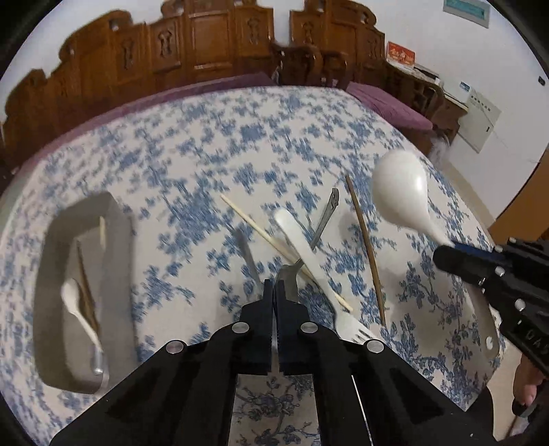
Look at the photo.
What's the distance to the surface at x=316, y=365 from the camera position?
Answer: 6.1 centimeters
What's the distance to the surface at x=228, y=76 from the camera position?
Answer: 89.4 centimeters
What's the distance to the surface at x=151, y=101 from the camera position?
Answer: 73.6 centimeters
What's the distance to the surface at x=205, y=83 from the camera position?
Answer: 83.8 centimeters
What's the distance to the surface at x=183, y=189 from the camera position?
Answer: 25.6 centimeters
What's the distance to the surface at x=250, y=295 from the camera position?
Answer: 18.6 centimeters
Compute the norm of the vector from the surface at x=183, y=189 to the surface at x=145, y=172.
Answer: 9.2 centimeters
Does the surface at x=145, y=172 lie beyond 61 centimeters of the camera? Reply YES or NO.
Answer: NO
